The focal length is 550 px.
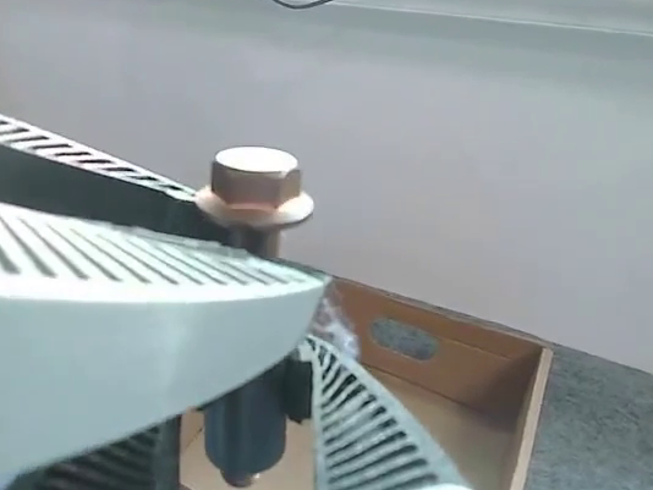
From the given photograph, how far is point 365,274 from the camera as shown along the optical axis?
515mm

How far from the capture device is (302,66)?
446 millimetres

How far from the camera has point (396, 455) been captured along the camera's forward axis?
0.087m

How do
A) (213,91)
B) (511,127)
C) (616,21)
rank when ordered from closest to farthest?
(616,21), (511,127), (213,91)

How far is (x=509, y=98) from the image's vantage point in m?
0.390

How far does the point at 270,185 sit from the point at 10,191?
0.039 meters

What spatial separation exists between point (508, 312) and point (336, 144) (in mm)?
202

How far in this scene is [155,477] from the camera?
0.082 m

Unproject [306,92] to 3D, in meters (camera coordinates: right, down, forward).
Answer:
(-0.017, -0.127, 0.456)

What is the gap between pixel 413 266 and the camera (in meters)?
0.489

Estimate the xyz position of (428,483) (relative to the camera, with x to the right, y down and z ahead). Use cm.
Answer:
(1.5, 3.5, 8.2)

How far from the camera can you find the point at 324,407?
3.88 inches

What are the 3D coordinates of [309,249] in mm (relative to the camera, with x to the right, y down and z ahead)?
(-16, 5, 530)

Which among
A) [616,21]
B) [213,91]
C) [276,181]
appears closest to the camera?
[276,181]

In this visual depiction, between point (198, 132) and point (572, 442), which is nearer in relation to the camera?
point (572, 442)

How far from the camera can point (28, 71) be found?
59.3 centimetres

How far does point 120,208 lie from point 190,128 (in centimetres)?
45.6

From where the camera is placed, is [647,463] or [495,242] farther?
[495,242]

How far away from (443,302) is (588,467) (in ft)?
0.571

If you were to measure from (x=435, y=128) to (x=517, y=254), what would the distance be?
0.120 meters

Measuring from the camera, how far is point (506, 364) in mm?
367

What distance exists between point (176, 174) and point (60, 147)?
489 mm
